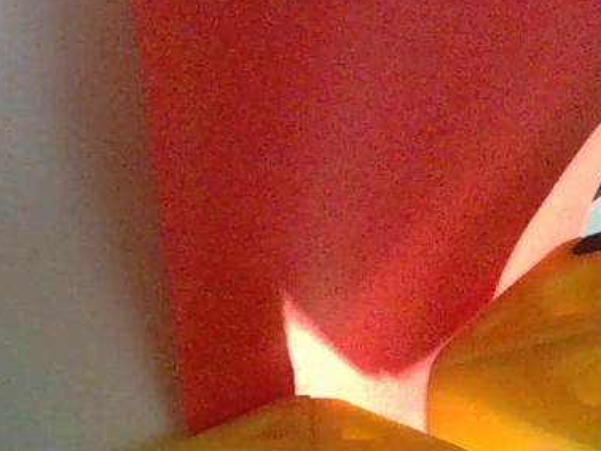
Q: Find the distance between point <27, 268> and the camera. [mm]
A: about 65 millimetres
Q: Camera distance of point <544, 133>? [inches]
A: about 4.9 inches
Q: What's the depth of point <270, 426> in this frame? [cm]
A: about 8.2 centimetres
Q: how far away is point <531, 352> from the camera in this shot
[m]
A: about 0.099 metres
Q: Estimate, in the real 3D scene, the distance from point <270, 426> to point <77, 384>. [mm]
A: about 25 millimetres
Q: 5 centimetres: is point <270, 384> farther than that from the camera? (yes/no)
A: yes
